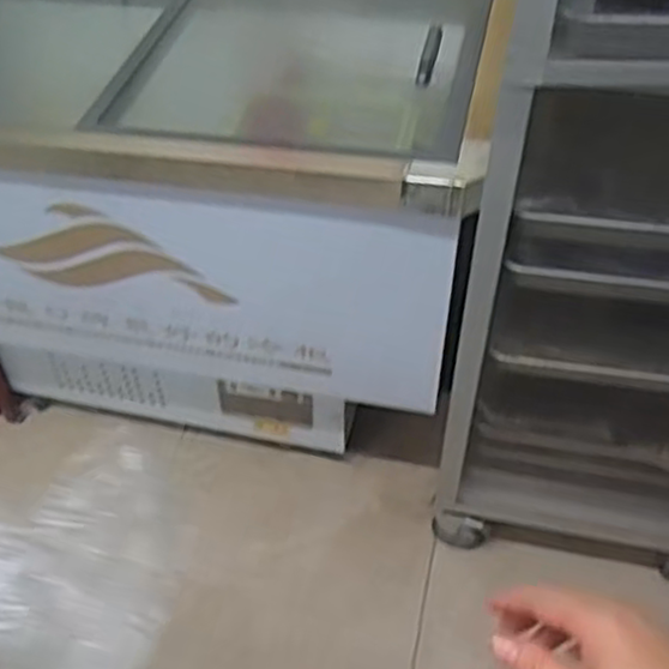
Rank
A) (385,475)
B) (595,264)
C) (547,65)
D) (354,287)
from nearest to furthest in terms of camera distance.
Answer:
(547,65), (595,264), (354,287), (385,475)

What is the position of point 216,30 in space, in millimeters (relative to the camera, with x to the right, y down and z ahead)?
(-237, -589, 1637)

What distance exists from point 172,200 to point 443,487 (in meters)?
0.710

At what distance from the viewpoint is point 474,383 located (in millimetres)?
1298

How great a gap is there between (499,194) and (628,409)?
1.526 ft

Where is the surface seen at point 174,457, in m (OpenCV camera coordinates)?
(-0.344, 0.264, 1.716)

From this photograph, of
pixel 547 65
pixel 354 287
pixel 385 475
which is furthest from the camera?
pixel 385 475

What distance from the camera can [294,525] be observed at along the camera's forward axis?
162.2 cm

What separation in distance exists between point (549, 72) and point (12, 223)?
90.7cm

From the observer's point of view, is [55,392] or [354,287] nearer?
[354,287]

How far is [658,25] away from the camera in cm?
90.5

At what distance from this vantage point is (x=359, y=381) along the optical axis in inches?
56.71

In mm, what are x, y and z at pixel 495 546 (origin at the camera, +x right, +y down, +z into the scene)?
(314, 423, 1649)

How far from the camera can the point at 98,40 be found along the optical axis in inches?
67.63

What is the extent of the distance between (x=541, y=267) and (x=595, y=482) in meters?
0.471

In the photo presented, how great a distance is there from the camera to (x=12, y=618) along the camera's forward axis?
39.2 centimetres

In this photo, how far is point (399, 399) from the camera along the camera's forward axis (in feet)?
4.704

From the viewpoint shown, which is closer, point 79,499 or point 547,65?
point 79,499

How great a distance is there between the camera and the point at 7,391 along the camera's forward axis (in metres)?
1.847

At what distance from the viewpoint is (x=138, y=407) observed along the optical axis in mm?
1814

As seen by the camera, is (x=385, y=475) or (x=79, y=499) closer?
(x=79, y=499)

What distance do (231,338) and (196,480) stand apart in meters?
0.373

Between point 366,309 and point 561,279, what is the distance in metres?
0.299
